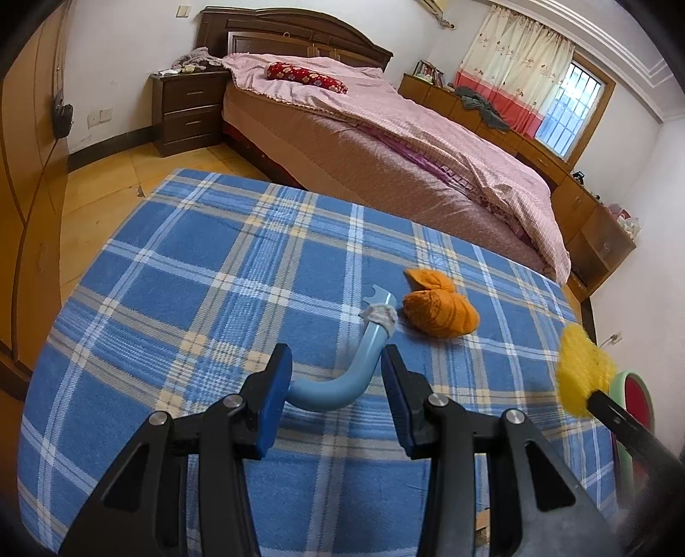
1. Find the depth of the point at (423, 123).
A) 93.2 inches
B) 64.6 inches
C) 134.5 inches
D) 44.7 inches
D
2. is the point at (516, 401) behind the point at (278, 91) depth-wise
A) No
B) Yes
A
3. Seen from the camera, which is farther off, the point at (390, 477) or the point at (316, 133)?
A) the point at (390, 477)
B) the point at (316, 133)
B
4. Distance from the point at (516, 401) to the point at (486, 91)?
A) 141.2 inches
B) 220.9 inches
A
